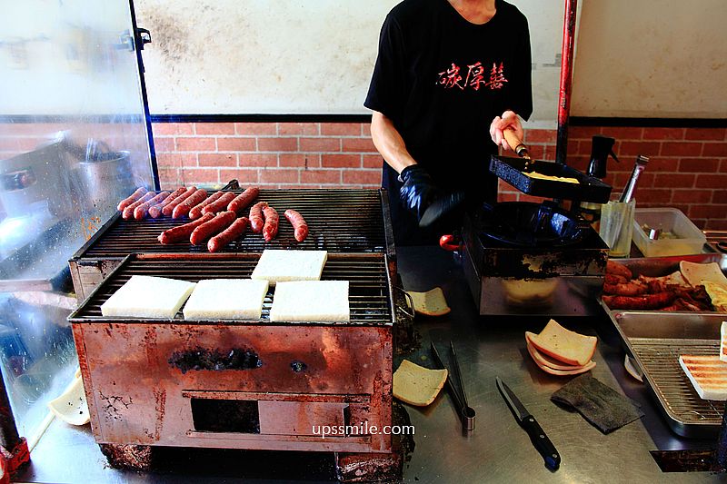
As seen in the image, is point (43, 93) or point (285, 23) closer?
point (43, 93)

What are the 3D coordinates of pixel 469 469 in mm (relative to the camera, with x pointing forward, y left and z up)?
(1448, -282, -608)

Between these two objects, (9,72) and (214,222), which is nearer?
(9,72)

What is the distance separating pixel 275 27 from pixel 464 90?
1846 millimetres

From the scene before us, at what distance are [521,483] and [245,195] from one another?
161 centimetres

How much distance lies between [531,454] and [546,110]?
3191 millimetres

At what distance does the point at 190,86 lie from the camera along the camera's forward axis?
4102 mm

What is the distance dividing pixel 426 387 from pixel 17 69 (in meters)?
1.64

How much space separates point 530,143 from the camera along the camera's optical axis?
417 centimetres

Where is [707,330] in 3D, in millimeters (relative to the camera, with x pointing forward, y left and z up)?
(2035, -1287, -333)

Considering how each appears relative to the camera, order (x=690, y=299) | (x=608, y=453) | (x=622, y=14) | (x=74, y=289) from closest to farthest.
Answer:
(x=608, y=453) → (x=74, y=289) → (x=690, y=299) → (x=622, y=14)

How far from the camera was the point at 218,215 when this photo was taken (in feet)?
6.94

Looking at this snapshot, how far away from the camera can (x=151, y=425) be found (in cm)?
143

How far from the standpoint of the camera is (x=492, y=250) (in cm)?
197

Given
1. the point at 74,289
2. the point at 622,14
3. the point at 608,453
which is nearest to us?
the point at 608,453

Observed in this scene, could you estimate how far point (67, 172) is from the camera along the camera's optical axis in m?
2.08

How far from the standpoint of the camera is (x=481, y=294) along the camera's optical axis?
6.66 ft

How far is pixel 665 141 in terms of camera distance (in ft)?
13.7

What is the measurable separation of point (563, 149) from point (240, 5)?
249 centimetres

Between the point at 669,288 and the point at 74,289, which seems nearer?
the point at 74,289

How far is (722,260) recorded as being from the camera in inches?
104

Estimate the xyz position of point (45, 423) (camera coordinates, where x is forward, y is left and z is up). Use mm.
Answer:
(1612, 942, -539)

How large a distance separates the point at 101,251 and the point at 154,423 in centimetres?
75
